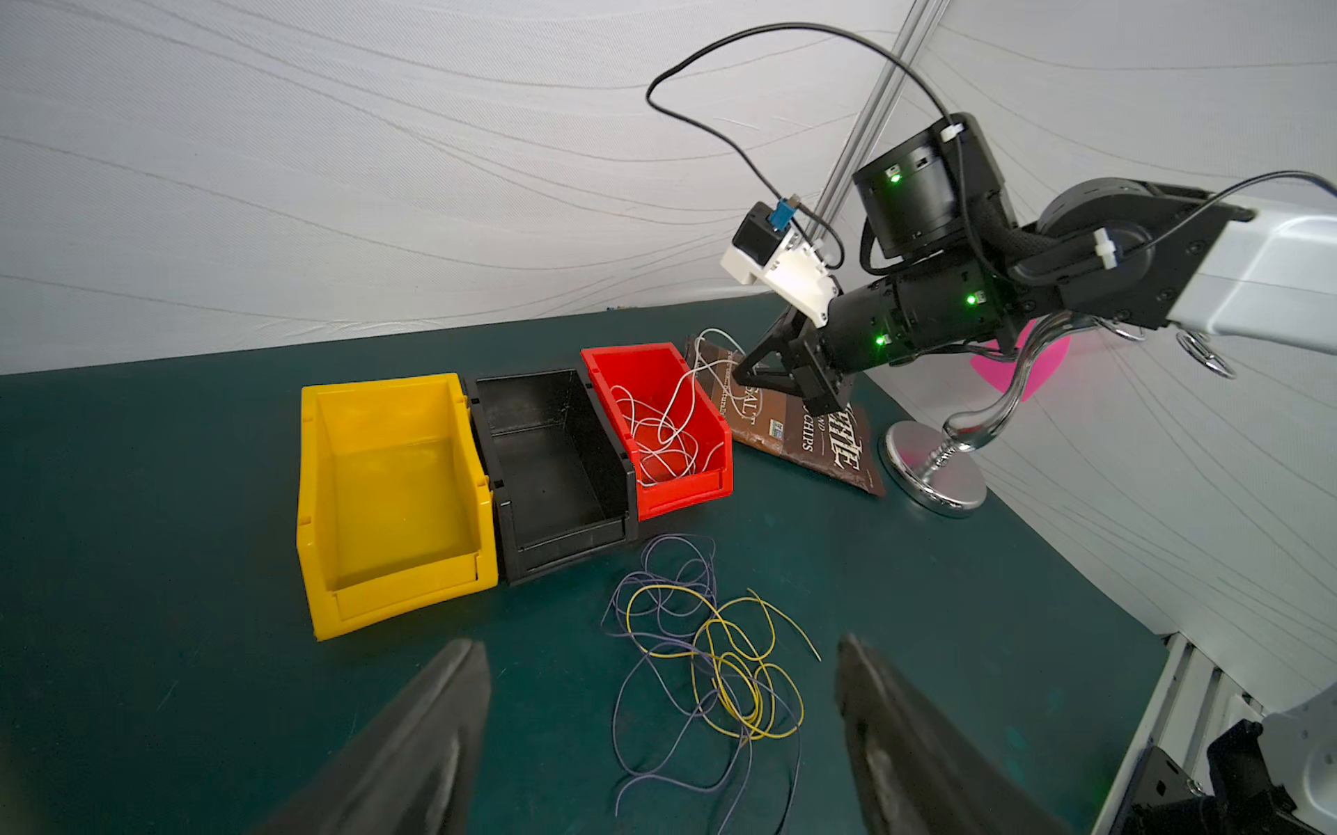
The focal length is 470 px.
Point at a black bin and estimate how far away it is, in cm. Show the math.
Pixel: (559, 467)
Edge pixels: (537, 373), (577, 560)
Size in pixels = sqrt((577 - 537)**2 + (560 - 373)**2) = 191 px
True size ~ 18.0 cm
Depth = focal length * true size / size in pixels = 470 * 18.0 / 191 = 44.3 cm
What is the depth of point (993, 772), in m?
0.062
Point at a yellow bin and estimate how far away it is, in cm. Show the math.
Pixel: (397, 543)
Edge pixels: (381, 380), (403, 612)
Size in pixels = sqrt((403 - 381)**2 + (612 - 380)**2) = 233 px
True size ~ 18.1 cm
Depth = focal length * true size / size in pixels = 470 * 18.1 / 233 = 36.5 cm
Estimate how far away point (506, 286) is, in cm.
62.6
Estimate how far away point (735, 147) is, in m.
0.670
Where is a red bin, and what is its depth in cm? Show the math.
Pixel: (643, 372)
Edge pixels: (639, 345), (695, 504)
Size in pixels = sqrt((695 - 639)**2 + (504 - 345)**2) = 169 px
True size ~ 18.4 cm
Depth = focal length * true size / size in pixels = 470 * 18.4 / 169 = 51.2 cm
